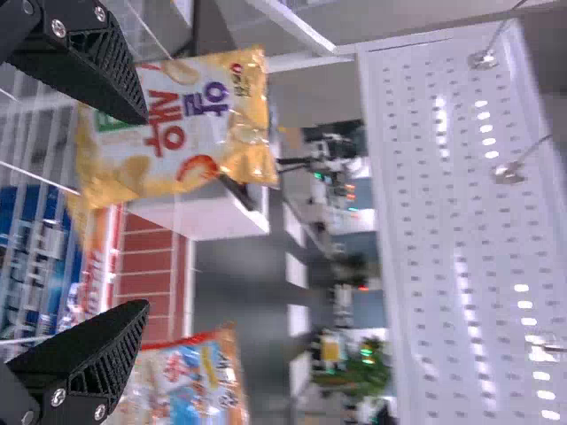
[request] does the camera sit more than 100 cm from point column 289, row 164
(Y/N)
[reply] Y
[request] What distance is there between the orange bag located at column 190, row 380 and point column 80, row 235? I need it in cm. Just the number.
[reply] 22.5
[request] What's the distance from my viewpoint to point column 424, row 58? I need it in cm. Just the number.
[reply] 43.2
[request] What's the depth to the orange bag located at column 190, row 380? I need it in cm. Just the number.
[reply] 35.6
